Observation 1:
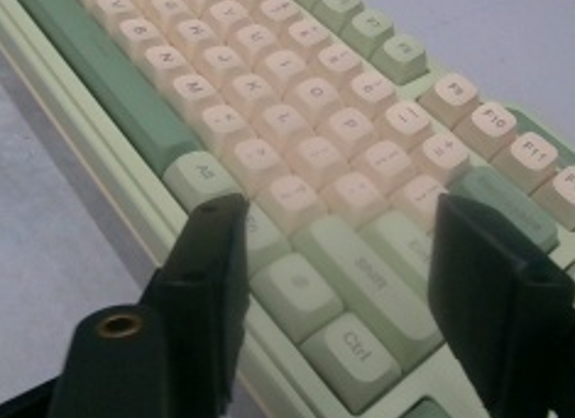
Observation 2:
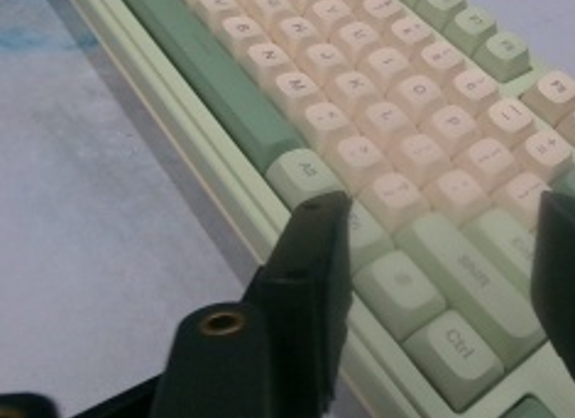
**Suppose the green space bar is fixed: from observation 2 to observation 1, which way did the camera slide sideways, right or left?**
right

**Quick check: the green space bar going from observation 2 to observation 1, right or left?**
left

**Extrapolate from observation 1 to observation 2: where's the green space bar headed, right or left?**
right

